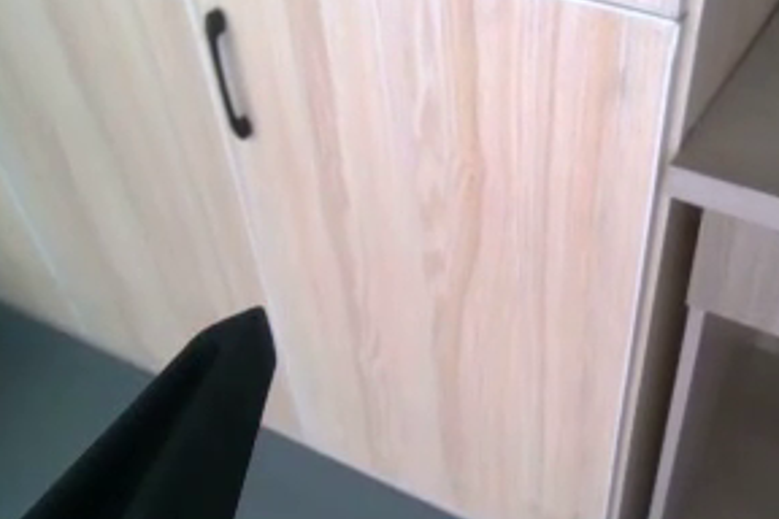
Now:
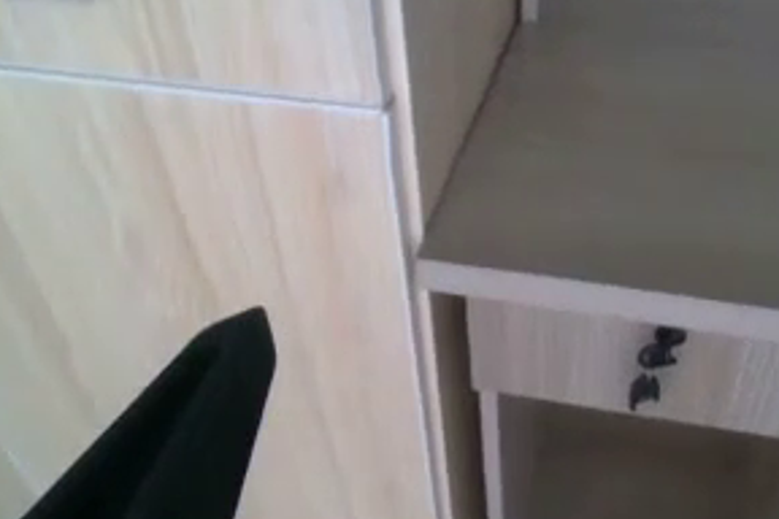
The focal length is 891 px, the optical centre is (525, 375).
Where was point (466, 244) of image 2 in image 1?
[714, 163]
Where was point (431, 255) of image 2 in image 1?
[682, 164]
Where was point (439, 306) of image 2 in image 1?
[676, 216]
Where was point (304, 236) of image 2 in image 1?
[576, 129]
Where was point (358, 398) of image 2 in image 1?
[580, 293]
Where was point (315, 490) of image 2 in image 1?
[516, 378]
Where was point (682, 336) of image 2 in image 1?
out of view
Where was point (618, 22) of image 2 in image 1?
out of view
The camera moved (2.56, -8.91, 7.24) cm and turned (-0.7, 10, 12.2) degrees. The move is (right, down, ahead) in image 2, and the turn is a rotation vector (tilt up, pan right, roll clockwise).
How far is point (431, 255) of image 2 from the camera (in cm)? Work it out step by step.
Same point in image 1: (682, 164)
Lens distortion: small
Without the rotation = (682, 164) rotated by (0.7, -10, -12.2) degrees = (478, 143)
Disparity in y = 143 − 255 = -112 px
Pixels from centre = 143 − 375 = -232 px
Depth = (focal length × move down − pixels from centre × move ahead) ÷ disparity = (891 × (-8.91) − (-232) × 7.24) ÷ (-112) = (-7938.81 − (-1679.68)) ÷ (-112) = -6259.13 ÷ (-112) = 55.9 cm
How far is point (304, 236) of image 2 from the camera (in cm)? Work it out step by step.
Same point in image 1: (576, 129)
Lens distortion: small
Without the rotation = (576, 129) rotated by (0.7, -10, -12.2) degrees = (366, 126)
Disparity in y = 126 − 236 = -110 px
Pixels from centre = 126 − 375 = -249 px
Depth = (focal length × move down − pixels from centre × move ahead) ÷ disparity = (891 × (-8.91) − (-249) × 7.24) ÷ (-110) = (-7938.81 − (-1802.76)) ÷ (-110) = -6136.05 ÷ (-110) = 55.8 cm
